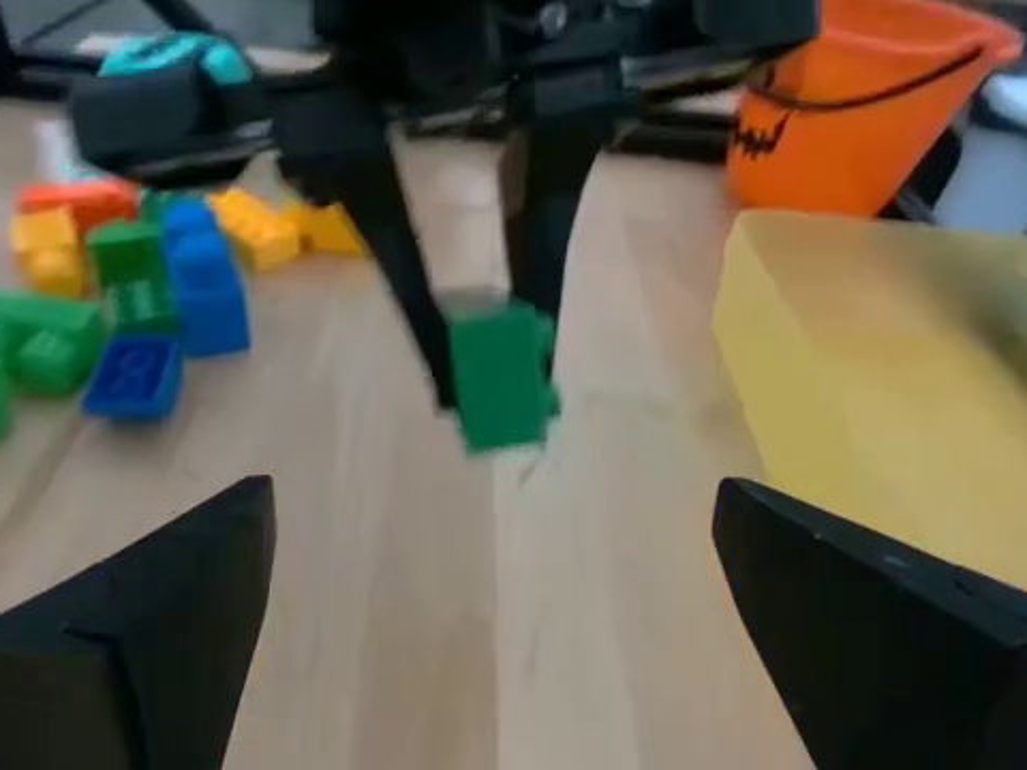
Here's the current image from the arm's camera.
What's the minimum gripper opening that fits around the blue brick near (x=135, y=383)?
Approx. 0.036 m
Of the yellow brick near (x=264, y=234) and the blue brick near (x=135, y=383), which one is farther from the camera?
The yellow brick
